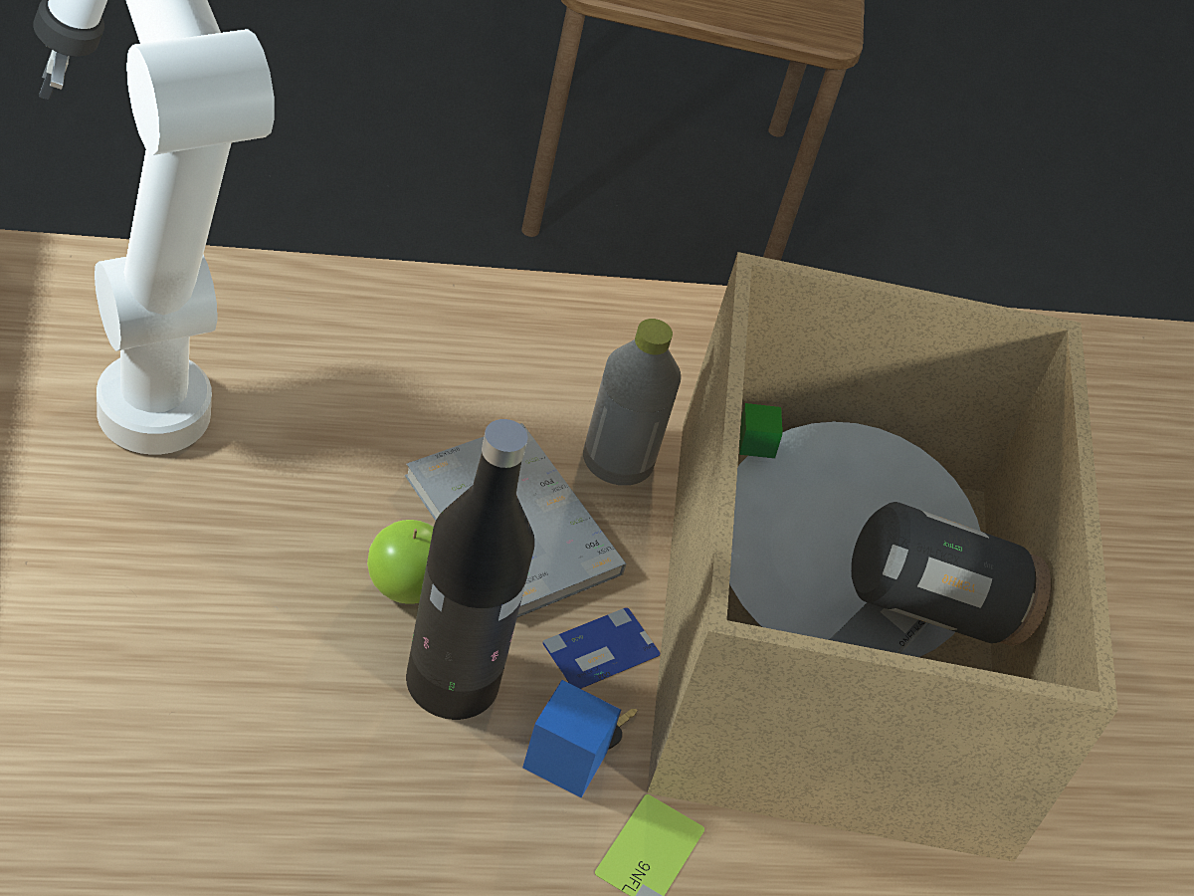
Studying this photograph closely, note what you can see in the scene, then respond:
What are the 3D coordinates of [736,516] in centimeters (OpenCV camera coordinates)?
(11.9, 5.8, 165.0)

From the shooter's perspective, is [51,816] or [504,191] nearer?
[51,816]

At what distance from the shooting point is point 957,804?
1.494 meters

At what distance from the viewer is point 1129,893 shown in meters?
1.546

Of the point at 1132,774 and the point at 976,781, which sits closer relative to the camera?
the point at 976,781

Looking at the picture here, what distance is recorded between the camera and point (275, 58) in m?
3.226

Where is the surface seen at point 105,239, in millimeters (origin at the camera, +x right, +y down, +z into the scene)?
(-461, -196, 1818)

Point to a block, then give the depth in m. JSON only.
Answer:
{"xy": [571, 738], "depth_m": 1.470}

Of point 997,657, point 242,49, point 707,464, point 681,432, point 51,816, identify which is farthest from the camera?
point 681,432

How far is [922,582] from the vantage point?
150.2 cm

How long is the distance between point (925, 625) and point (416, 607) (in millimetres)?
422

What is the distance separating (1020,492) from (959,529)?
17.9 centimetres

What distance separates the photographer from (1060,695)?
1.383 meters

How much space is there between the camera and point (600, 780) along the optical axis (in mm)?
1527

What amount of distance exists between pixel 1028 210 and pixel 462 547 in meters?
2.152

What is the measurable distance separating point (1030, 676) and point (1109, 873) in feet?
0.558

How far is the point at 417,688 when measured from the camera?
153.1cm

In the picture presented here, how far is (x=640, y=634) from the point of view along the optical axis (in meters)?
1.626
